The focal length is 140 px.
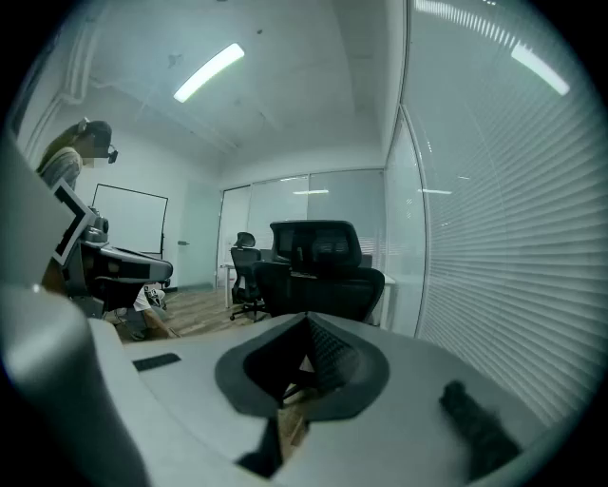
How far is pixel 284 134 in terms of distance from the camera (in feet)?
9.128

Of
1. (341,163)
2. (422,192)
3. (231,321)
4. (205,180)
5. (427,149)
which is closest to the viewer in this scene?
(427,149)

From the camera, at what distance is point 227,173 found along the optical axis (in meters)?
3.261

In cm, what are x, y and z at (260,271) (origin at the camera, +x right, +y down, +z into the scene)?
(-18.7, 11.7, 56.3)

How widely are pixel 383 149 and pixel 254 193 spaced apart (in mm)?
2593

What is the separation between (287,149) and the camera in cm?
271.0

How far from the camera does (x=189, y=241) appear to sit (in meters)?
2.641

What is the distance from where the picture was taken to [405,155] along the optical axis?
43.30 inches

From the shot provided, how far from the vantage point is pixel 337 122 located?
2382 mm

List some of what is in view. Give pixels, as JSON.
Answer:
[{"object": "whiteboard", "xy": [128, 234]}]

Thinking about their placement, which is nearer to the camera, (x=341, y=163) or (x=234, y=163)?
(x=341, y=163)

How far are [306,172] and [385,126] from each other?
4.998ft

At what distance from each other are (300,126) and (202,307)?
4.066 metres

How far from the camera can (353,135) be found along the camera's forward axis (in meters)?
2.261

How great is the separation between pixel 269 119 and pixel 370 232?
10.294 feet

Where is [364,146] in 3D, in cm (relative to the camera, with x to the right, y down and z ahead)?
(103.1, -171.5, 218.9)

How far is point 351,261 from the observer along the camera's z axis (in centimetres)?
47.0

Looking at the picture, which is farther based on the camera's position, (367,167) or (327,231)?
(367,167)
